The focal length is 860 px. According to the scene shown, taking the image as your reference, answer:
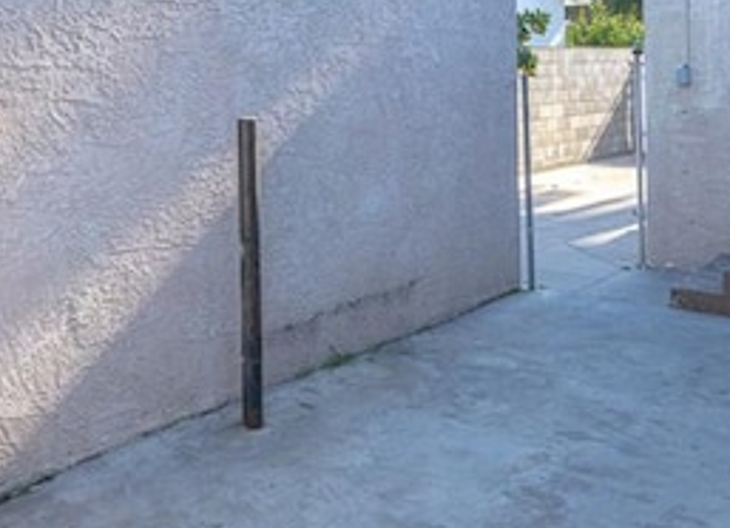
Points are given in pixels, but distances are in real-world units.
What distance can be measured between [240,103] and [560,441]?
2064 mm

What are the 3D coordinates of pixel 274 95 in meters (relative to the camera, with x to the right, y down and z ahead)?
(-0.46, -0.85, 4.21)

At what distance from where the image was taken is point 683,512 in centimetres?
329

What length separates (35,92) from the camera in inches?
124

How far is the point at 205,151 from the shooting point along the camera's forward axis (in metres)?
3.88

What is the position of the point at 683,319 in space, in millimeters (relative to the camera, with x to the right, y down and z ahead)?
(1993, 303, 5699)

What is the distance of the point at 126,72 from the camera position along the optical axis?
11.4 feet

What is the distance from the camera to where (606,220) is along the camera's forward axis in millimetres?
9493

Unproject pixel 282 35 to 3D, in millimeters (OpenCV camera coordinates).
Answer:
(-415, -1156, 4189)

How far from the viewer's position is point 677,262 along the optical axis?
690 cm

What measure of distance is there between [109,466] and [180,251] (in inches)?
36.2

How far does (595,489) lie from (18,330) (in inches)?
88.1

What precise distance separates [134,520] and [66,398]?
61cm

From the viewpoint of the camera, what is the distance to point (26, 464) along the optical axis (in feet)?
11.2

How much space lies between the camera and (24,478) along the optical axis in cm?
342

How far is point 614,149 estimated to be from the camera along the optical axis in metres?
15.8

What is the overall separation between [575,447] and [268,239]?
167 centimetres

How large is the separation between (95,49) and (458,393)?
242cm
